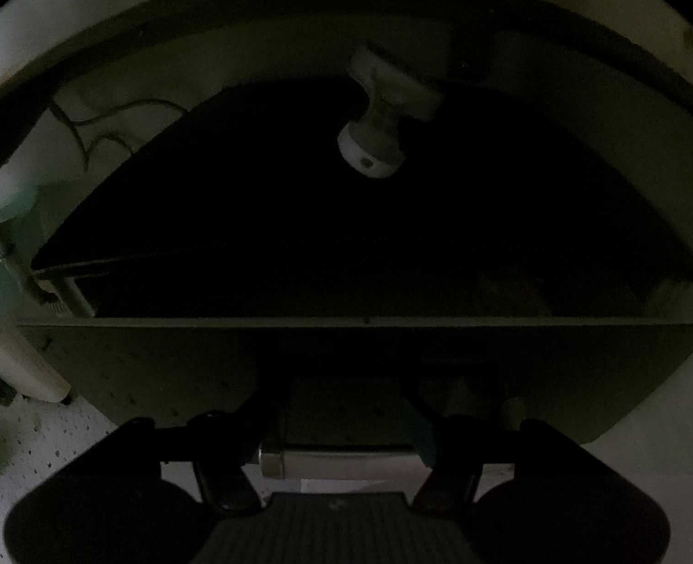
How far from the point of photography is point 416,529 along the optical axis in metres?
0.045

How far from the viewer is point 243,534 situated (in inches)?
1.68

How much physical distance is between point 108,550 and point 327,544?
38 millimetres

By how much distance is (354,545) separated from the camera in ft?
0.137

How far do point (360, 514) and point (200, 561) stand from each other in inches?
1.13

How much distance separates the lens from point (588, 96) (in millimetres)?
259

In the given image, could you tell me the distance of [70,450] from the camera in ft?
1.651

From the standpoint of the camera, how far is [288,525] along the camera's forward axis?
0.148ft

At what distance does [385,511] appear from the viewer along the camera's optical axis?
5.0cm

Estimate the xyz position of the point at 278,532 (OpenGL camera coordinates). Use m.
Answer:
(-0.011, -0.040, -0.043)

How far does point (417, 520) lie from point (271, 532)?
0.025m

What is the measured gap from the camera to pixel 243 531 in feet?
0.142

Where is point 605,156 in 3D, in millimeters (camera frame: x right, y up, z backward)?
(263, 137, -256)

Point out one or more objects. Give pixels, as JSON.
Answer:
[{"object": "handle", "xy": [340, 463]}]

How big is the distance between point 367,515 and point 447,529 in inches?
0.58
